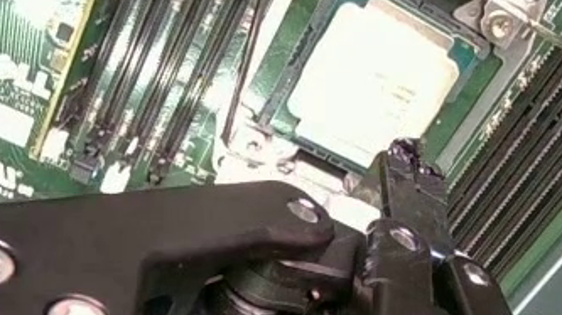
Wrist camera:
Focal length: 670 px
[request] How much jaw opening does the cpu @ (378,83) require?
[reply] 4.2 cm
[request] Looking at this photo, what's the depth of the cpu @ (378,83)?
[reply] 20.2 cm
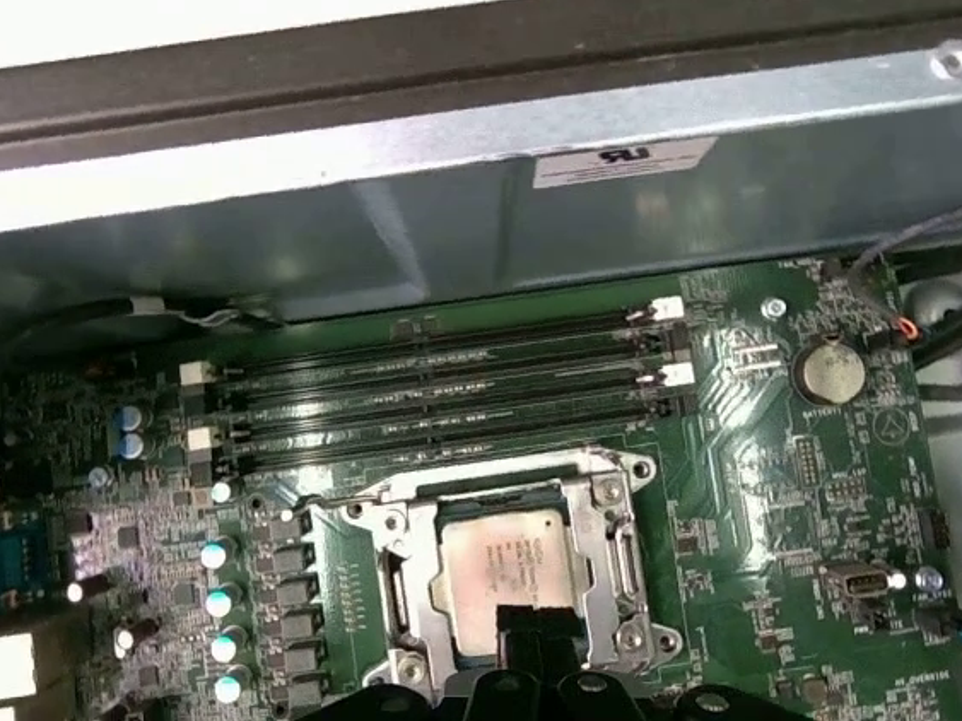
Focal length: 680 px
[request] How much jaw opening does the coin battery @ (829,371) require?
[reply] 2.3 cm
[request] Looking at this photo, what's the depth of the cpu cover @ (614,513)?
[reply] 21.5 cm
